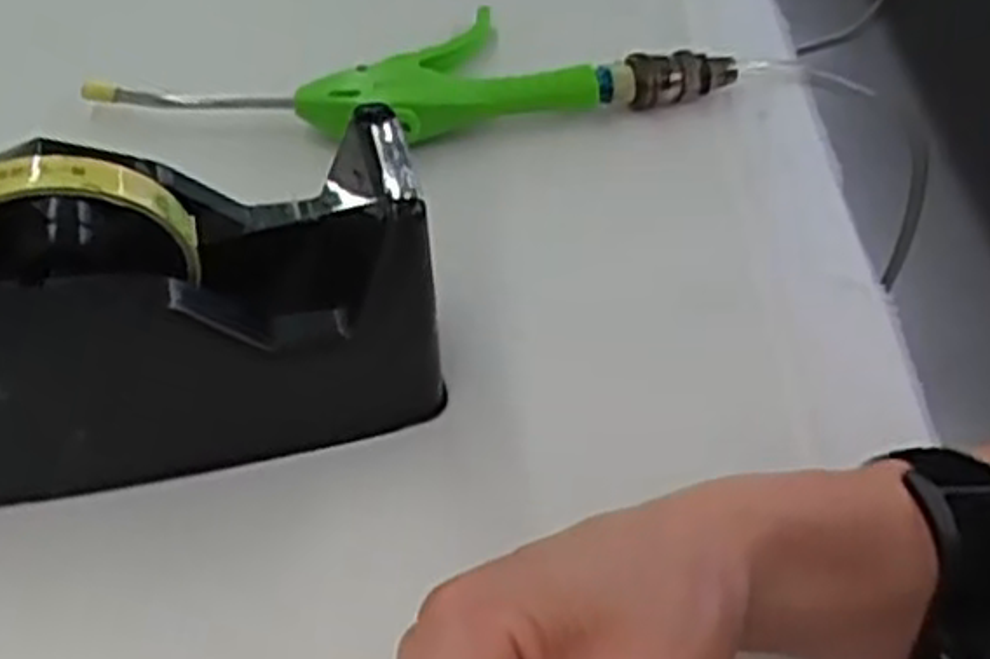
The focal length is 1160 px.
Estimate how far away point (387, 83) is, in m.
0.499
